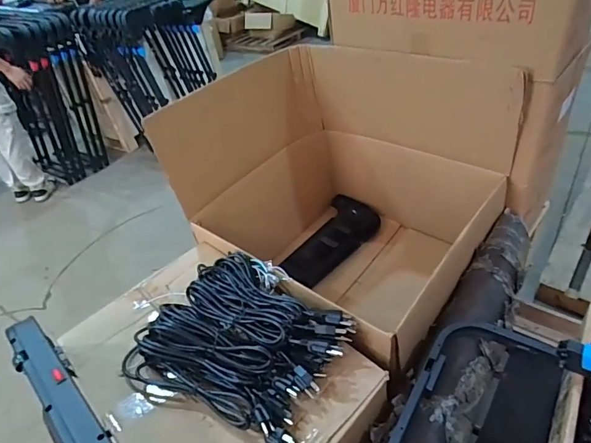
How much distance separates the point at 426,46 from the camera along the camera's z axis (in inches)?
35.79

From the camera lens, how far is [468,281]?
0.845 meters

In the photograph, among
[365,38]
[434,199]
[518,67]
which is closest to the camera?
[518,67]

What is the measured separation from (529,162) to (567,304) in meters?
1.095

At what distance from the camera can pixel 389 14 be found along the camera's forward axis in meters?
0.913

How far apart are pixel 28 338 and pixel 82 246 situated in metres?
2.097

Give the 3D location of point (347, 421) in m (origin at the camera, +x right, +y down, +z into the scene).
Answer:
(0.078, 0.299, 0.606)

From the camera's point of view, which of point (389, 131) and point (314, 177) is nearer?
point (389, 131)

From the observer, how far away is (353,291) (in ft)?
3.610

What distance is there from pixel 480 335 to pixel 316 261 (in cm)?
55.3

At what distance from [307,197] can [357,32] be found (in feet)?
1.601

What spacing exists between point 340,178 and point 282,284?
656mm

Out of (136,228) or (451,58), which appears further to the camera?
(136,228)

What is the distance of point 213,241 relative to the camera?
3.124 feet

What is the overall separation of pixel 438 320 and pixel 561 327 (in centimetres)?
36.0

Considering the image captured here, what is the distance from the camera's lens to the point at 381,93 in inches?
42.01

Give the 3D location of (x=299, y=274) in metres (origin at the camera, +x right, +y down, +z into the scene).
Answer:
(0.013, 0.152, 1.167)

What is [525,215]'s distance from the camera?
1051 millimetres

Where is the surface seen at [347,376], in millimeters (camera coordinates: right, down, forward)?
(86, 254, 665)

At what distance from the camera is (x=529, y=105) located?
32.71 inches

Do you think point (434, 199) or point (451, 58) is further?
point (434, 199)

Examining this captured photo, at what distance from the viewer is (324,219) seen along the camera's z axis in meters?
1.287

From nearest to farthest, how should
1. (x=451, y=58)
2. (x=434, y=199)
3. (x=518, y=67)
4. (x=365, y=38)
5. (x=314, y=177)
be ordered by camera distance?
(x=518, y=67) → (x=451, y=58) → (x=365, y=38) → (x=434, y=199) → (x=314, y=177)
